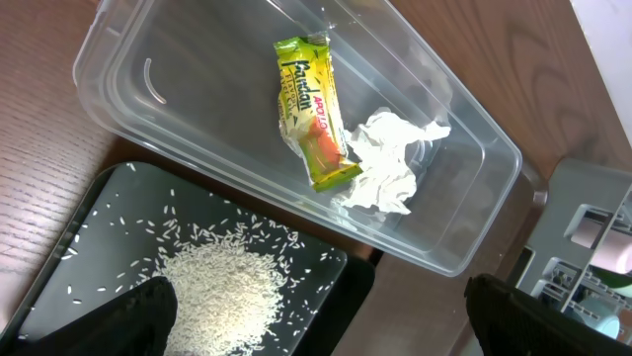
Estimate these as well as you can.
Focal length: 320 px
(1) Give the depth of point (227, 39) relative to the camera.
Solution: Its depth is about 0.244 m.
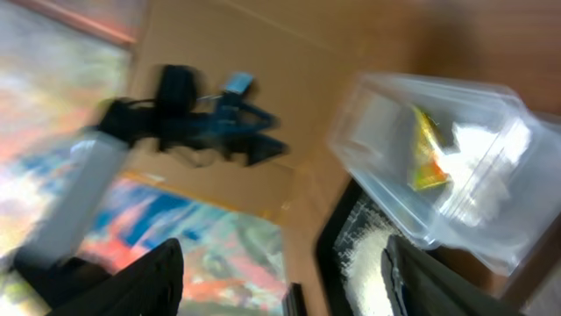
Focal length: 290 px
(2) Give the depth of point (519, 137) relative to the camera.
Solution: Its depth is about 0.246 m.
